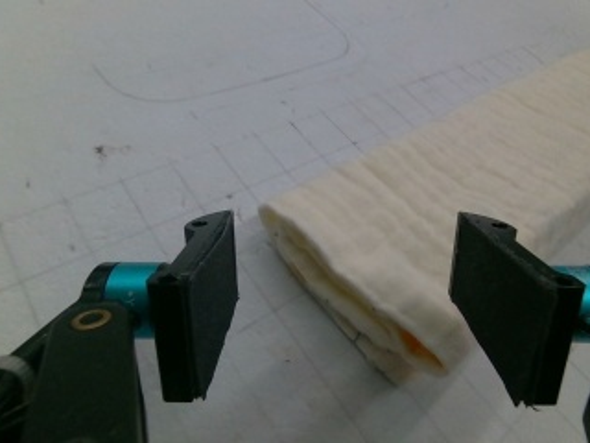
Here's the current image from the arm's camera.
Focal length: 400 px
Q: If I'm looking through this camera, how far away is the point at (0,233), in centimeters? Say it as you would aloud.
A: thirteen centimetres
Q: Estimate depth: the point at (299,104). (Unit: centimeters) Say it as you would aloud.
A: twenty centimetres
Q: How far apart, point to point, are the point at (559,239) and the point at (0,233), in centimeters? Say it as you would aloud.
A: twenty-one centimetres
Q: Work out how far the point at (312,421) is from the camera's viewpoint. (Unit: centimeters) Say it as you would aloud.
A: eleven centimetres
